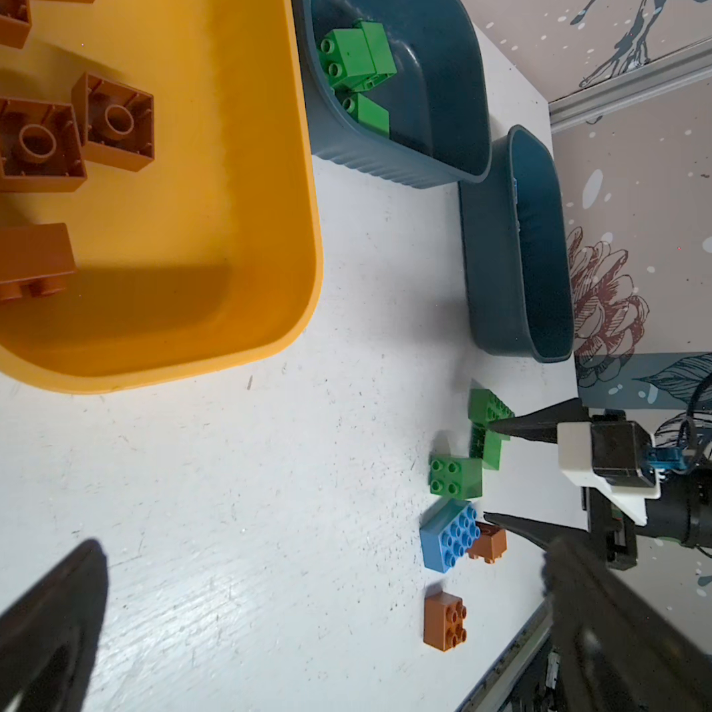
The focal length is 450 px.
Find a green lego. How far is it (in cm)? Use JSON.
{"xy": [455, 473], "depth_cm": 39.3}
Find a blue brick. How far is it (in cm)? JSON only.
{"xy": [450, 532], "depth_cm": 39.0}
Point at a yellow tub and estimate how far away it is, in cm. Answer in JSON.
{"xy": [192, 292], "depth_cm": 25.3}
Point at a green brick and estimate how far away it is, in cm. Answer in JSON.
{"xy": [343, 48], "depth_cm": 32.7}
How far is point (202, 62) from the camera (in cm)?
27.3
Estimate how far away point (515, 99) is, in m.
0.687
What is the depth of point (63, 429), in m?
0.203
